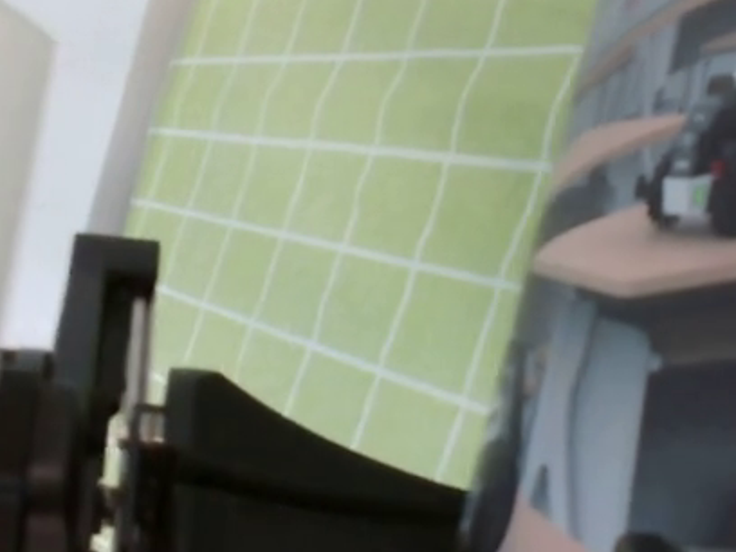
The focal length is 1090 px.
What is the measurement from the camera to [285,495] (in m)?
0.205

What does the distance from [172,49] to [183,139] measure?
0.228 ft

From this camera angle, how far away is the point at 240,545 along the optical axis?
7.75 inches

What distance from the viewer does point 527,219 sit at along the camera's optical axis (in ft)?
1.162

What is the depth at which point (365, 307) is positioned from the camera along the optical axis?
41.2 cm

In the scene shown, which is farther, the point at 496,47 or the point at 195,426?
the point at 496,47

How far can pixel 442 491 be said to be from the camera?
0.217 m

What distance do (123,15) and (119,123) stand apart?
2.99 inches

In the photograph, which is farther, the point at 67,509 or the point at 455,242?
the point at 455,242

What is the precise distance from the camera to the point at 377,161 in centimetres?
43.3

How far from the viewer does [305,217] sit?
0.464 metres

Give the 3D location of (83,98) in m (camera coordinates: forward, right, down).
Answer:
(0.717, -0.179, -0.112)

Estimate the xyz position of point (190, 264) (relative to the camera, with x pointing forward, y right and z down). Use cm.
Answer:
(53.5, -8.5, -0.5)

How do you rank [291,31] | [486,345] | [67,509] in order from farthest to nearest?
[291,31] → [486,345] → [67,509]

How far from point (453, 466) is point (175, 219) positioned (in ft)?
0.863

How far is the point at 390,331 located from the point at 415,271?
23 mm

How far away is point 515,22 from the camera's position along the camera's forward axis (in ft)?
1.273

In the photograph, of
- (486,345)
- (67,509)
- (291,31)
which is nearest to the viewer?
(67,509)

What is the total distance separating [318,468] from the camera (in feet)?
0.687

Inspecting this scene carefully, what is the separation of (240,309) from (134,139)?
232 mm

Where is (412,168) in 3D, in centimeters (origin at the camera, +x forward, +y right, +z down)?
(41.3, 1.7, -4.0)

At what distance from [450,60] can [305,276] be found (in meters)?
0.106

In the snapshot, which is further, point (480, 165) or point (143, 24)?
point (143, 24)
